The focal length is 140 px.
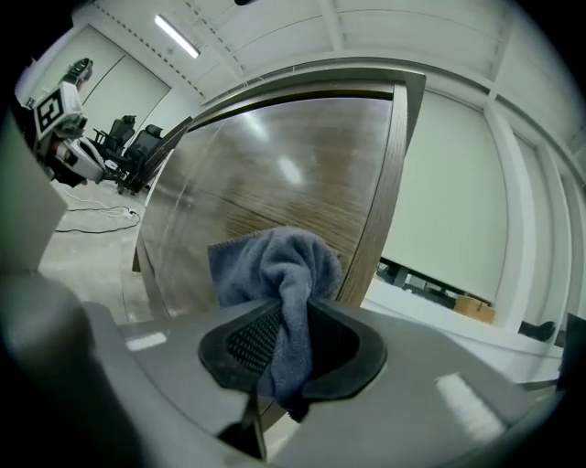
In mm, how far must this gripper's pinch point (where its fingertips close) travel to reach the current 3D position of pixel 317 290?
25

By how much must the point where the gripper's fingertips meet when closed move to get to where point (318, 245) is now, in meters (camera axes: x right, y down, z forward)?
(0.025, -0.040, 0.004)

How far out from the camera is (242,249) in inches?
4.94

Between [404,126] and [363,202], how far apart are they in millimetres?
109

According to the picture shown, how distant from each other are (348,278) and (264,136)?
0.711ft

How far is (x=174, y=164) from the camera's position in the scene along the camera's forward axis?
1.182 feet

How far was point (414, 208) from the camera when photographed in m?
0.667

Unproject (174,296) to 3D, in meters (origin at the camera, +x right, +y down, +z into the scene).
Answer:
(-0.216, 0.120, 0.184)

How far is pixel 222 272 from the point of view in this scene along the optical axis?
12.5 centimetres

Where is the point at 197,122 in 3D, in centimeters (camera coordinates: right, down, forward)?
(-39.2, -42.5, 39.5)

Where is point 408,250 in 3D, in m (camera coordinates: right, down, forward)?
(0.635, 0.122, 0.641)

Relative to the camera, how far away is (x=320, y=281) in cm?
10.8

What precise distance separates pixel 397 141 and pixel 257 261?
0.181 meters

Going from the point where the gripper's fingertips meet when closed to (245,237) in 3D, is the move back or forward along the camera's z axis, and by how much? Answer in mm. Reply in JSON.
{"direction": "forward", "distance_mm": 20}

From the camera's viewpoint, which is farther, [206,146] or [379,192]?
[206,146]

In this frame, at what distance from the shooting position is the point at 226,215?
17.0 centimetres

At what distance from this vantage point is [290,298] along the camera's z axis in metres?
0.095

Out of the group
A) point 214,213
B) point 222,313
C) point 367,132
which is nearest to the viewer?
point 222,313

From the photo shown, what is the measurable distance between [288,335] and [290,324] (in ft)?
0.036

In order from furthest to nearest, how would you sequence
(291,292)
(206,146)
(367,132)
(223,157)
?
(206,146), (223,157), (367,132), (291,292)

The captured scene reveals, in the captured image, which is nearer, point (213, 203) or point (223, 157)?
point (213, 203)

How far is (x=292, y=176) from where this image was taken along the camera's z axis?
0.469 feet

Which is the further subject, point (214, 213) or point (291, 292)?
point (214, 213)

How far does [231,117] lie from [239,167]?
0.711ft

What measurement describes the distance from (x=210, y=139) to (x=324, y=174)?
0.334 meters

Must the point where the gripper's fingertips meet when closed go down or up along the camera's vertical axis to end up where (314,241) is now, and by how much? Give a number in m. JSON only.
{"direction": "up", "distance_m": 0.043}

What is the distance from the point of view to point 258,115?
212 millimetres
